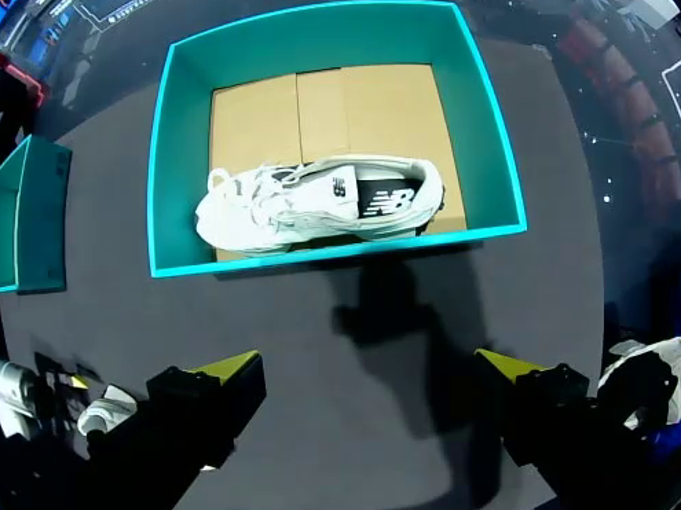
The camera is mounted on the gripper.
**From this vantage point, how far off is the point at (498, 180), in inches? Roughly is fine.**
10

**How distant is the point at (152, 90) from the white shoe at pixel (319, 205), in inches? Roughly is fine.**
18

**Depth of the point at (550, 117) from the viewer, in inches? Roughly is fine.**
15

**Find the depth of the white shoe at pixel (319, 205). I need it in inches. Roughly is fine.**
11

**Can you estimate how far the point at (359, 13) is from the point at (550, 117), in inches? Roughly is fine.**
14

**Which is the more distant of the point at (317, 292) and the point at (473, 140)?**
point at (317, 292)

